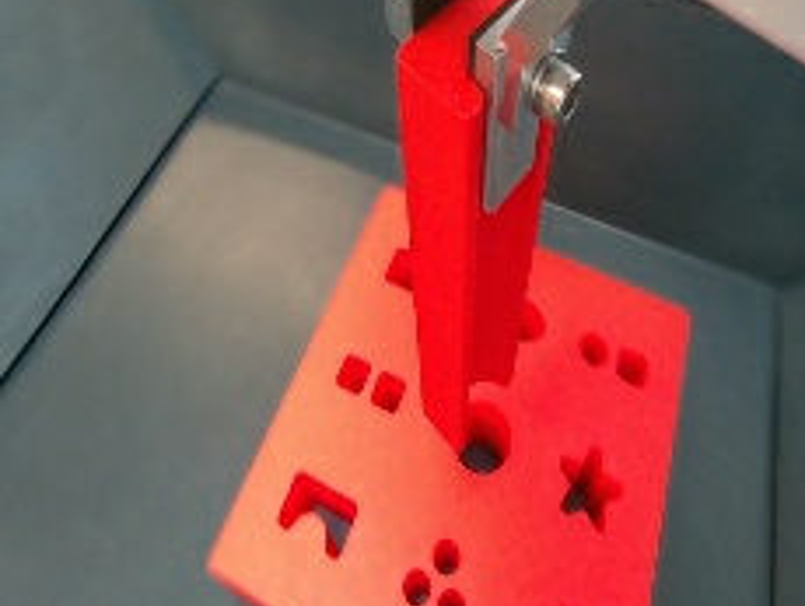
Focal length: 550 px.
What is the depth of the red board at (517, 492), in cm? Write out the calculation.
Real size ≈ 22.9 cm
Edges: (285, 396), (657, 551)
Apparent size = √((657 − 285)² + (551 − 396)²) = 403 px
Distance from the camera = focal length × real size ÷ apparent size = 550 × 22.9 ÷ 403 = 31.3 cm
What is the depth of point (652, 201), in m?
0.441
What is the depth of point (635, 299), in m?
0.373
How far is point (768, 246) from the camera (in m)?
0.422
